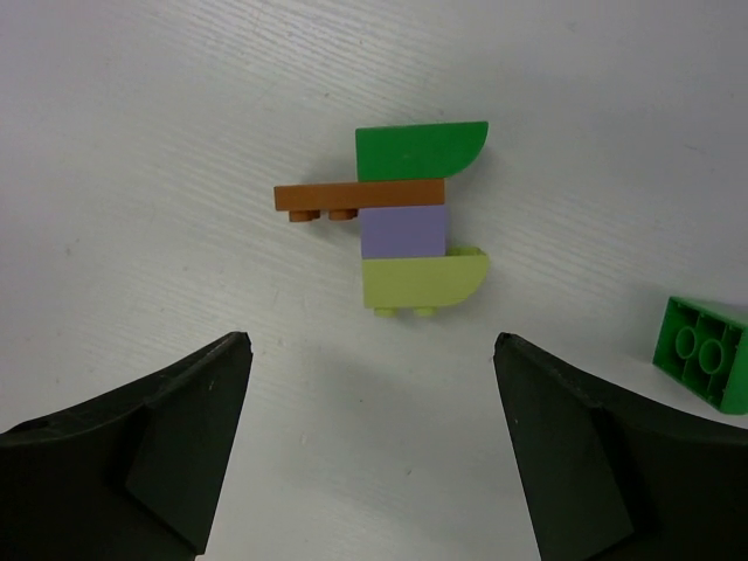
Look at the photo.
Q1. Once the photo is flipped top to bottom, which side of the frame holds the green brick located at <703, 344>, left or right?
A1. right

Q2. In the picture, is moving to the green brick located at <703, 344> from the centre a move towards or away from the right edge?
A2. towards

